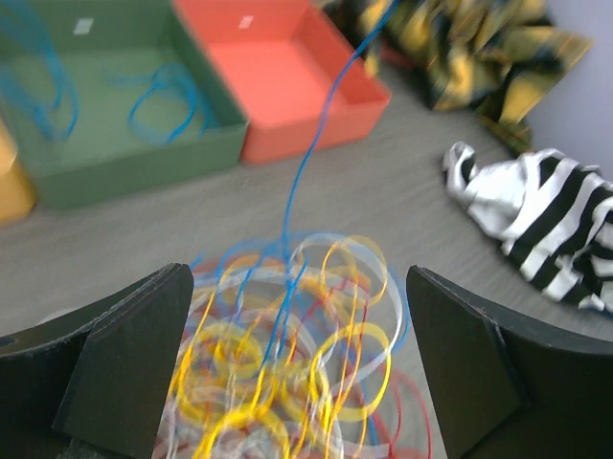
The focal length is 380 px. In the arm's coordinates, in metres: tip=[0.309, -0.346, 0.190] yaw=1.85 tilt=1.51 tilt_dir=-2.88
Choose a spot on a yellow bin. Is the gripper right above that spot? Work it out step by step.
Yellow bin: at (17, 198)
Going straight down, the gripper lands at: (238, 376)
Error right in the picture ≈ -0.178 m
Error up in the picture ≈ 0.110 m
Picture right, in the arm's axes = (cos(yaw), sin(yaw)) = (cos(1.85), sin(1.85)) = (-0.276, 0.961)
Picture up, in the arm's axes = (-sin(yaw), cos(yaw)) = (-0.961, -0.276)
Move = error right × picture right + error up × picture up = -0.178 × (-0.276, 0.961) + 0.110 × (-0.961, -0.276) = (-0.057, -0.201) m
New position = tip + move = (0.309, -0.346) + (-0.057, -0.201) = (0.252, -0.547) m
Distance to move = √((-0.057)² + (-0.201)²) = 0.209 m
Lined up (within 0.02 m)? 0.209 ≥ 0.02, so no
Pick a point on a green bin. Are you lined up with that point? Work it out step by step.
Green bin: at (102, 38)
Going straight down, the gripper lands at: (238, 376)
Error right in the picture ≈ -0.183 m
Error up in the picture ≈ 0.329 m
Picture right, in the arm's axes = (cos(yaw), sin(yaw)) = (cos(1.85), sin(1.85)) = (-0.276, 0.961)
Picture up, in the arm's axes = (-sin(yaw), cos(yaw)) = (-0.961, -0.276)
Move = error right × picture right + error up × picture up = -0.183 × (-0.276, 0.961) + 0.329 × (-0.961, -0.276) = (-0.266, -0.267) m
New position = tip + move = (0.309, -0.346) + (-0.266, -0.267) = (0.043, -0.613) m
Distance to move = √((-0.266)² + (-0.267)²) = 0.377 m
Lined up (within 0.02 m)? 0.377 ≥ 0.02, so no
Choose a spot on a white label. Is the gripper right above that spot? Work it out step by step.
White label: at (83, 24)
Going straight down, the gripper lands at: (238, 376)
Error right in the picture ≈ -0.197 m
Error up in the picture ≈ 0.320 m
Picture right, in the arm's axes = (cos(yaw), sin(yaw)) = (cos(1.85), sin(1.85)) = (-0.276, 0.961)
Picture up, in the arm's axes = (-sin(yaw), cos(yaw)) = (-0.961, -0.276)
Move = error right × picture right + error up × picture up = -0.197 × (-0.276, 0.961) + 0.320 × (-0.961, -0.276) = (-0.253, -0.278) m
New position = tip + move = (0.309, -0.346) + (-0.253, -0.278) = (0.056, -0.624) m
Distance to move = √((-0.253)² + (-0.278)²) = 0.376 m
Lined up (within 0.02 m)? 0.376 ≥ 0.02, so no
